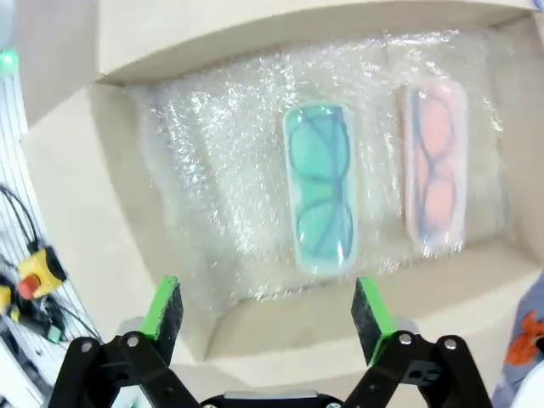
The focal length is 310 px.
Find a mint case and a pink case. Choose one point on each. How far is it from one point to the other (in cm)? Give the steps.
Mint case: at (320, 188), depth ≈ 25.8 cm
Pink case: at (435, 178), depth ≈ 25.6 cm
Difference across the image ≈ 11.0 cm
Depth difference = 25.8 - 25.6 = 0.2 cm
Straight-line distance = sqrt(difference across the image^2 + depth difference^2) = sqrt(11.0^2 + 0.2^2) = 11.0 cm
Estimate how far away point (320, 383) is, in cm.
37.6
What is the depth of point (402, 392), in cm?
38.0
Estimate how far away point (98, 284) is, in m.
0.237
